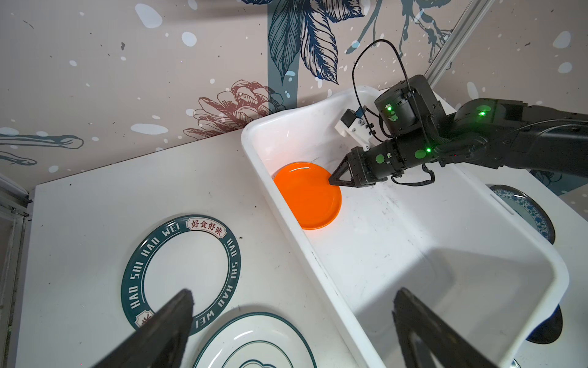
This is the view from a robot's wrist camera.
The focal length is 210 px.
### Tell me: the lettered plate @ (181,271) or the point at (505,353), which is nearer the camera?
the point at (505,353)

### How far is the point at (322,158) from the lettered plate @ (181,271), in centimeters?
36.9 cm

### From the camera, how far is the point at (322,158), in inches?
20.4 in

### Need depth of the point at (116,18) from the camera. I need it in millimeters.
306 mm

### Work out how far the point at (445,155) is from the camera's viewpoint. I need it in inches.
11.3 in

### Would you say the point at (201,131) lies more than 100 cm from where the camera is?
no

